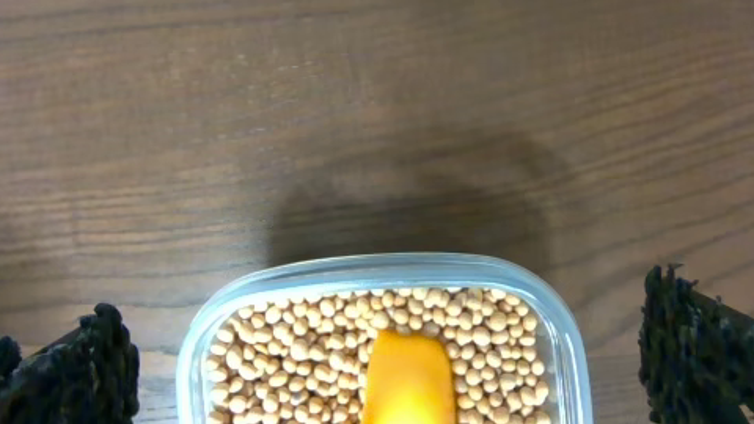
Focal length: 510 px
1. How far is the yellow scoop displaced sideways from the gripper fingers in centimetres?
Around 1.5 cm right.
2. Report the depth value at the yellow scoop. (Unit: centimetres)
The camera is 18.5 cm from the yellow scoop.
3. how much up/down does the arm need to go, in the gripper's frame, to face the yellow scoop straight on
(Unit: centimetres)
You need 9.2 cm down.
